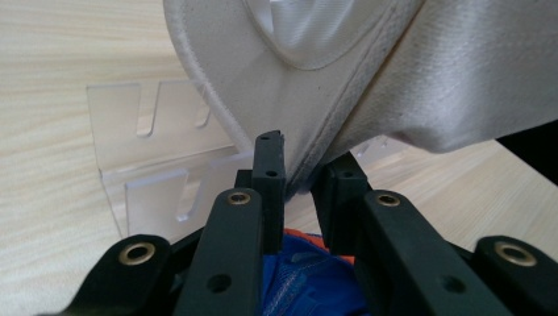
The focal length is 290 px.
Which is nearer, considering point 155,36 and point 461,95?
point 461,95

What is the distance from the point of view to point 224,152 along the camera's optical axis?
23.3cm

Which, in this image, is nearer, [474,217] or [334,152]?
[334,152]

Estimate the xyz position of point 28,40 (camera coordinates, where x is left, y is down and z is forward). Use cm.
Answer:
(21.9, -10.3, 24.8)

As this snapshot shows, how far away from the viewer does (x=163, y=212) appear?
0.457 ft

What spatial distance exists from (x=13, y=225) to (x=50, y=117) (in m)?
0.09

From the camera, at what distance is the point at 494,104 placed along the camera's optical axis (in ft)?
0.27

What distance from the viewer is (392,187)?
0.911ft

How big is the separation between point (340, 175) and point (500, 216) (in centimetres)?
32.2

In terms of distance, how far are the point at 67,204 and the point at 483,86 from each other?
20.5 centimetres

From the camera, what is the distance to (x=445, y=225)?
266 mm

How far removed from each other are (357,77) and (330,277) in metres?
0.11

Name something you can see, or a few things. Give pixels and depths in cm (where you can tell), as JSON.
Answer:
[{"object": "clear acrylic stand", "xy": [158, 171]}, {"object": "blue cap", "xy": [309, 277], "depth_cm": 14.9}]

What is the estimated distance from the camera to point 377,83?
0.249ft

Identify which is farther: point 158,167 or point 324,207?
point 158,167

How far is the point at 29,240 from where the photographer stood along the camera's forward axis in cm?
14.7

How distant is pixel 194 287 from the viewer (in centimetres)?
4.8

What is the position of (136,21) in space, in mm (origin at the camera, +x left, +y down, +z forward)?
(167, -160, 331)
